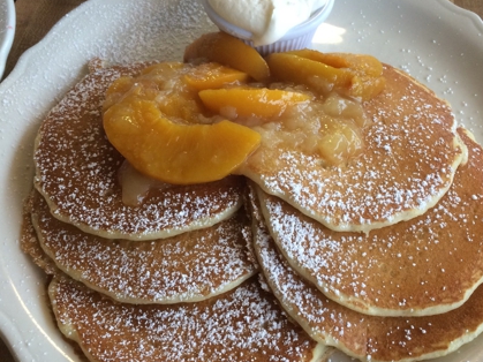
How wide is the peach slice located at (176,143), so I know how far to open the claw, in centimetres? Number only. 2.7
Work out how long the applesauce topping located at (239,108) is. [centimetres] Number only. 13.2
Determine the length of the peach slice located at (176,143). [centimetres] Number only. 6.6
